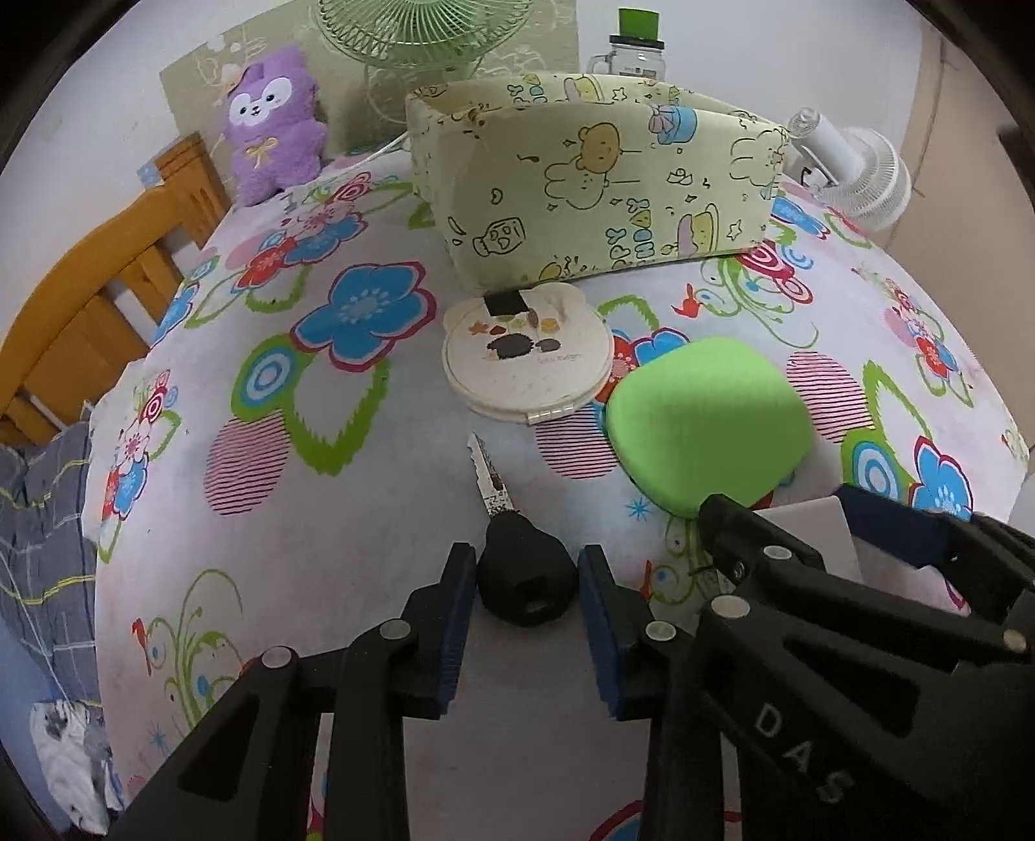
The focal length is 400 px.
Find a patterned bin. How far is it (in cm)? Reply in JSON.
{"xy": [594, 188], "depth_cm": 14.5}
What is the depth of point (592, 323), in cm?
16.8
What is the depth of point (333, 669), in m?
0.070
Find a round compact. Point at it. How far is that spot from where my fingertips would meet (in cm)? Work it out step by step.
Where the fingertips would meet: pixel (521, 556), depth ≈ 13.1 cm
Round compact: pixel (528, 351), depth ≈ 16.1 cm
Forward = object depth − fingertip depth = 16.1 − 13.1 = 3.0 cm
Right of the fingertips ≈ 0.3 cm
Down from the fingertips ≈ -7.6 cm
Straight-line distance = √(forward² + right² + down²) = √(3.0² + 0.3² + (-7.6)²) = 8.2 cm
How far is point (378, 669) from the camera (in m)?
0.065
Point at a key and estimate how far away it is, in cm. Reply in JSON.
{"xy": [512, 551], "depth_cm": 12.4}
